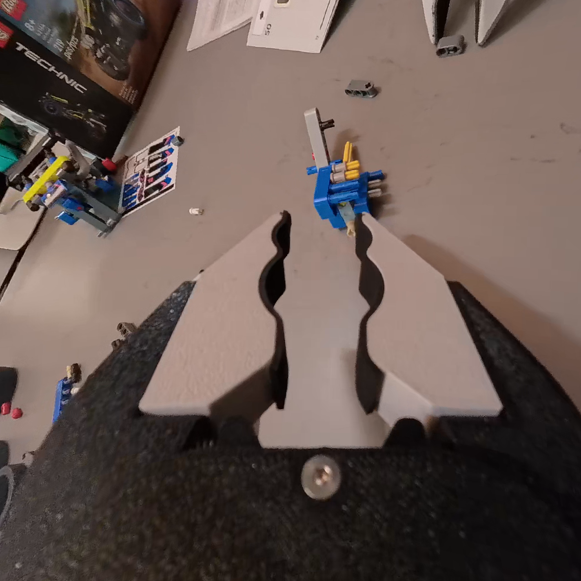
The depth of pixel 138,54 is 38.0 centimeters.
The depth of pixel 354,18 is 22.9 centimeters.
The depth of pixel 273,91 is 26.2 centimeters.
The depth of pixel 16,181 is 32.4 centimeters.
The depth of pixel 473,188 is 15.4 centimeters.
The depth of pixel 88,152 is 37.1 centimeters.
